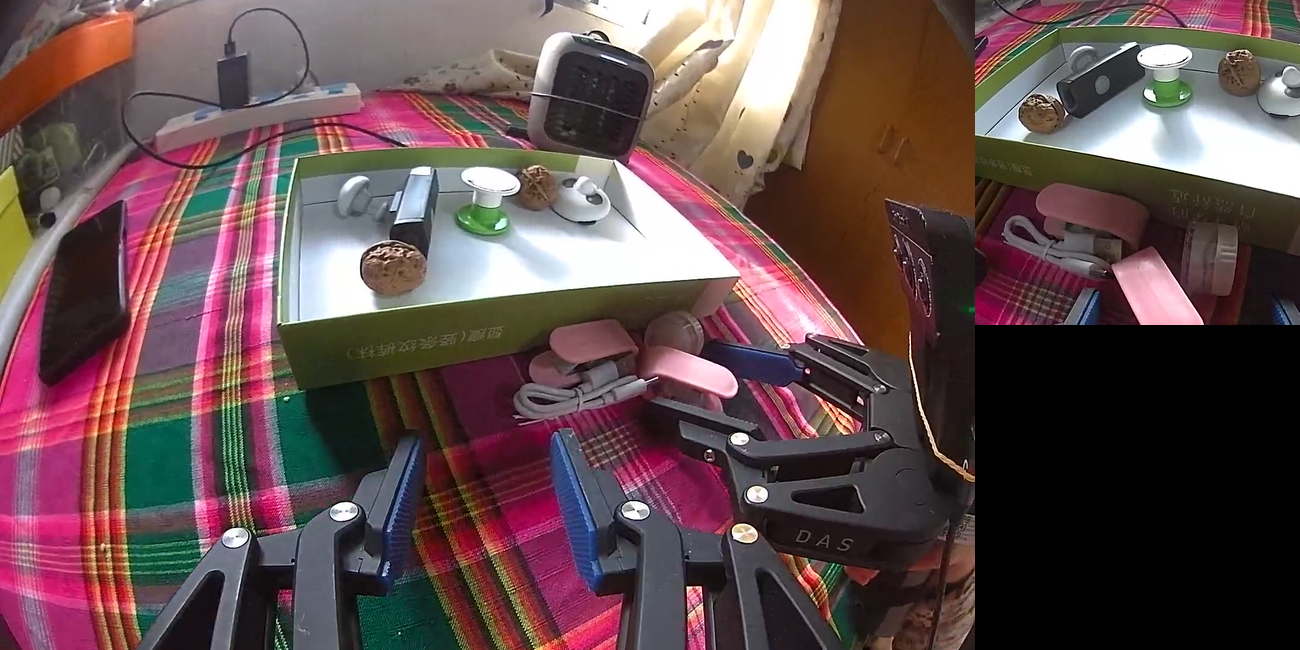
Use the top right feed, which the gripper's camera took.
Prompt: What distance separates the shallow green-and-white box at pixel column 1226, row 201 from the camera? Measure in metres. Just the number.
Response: 0.120

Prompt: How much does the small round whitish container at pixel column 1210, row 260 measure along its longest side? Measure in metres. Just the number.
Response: 0.026

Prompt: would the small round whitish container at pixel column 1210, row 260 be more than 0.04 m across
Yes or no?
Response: no

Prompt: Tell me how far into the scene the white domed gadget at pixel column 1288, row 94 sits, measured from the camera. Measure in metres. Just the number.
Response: 0.183

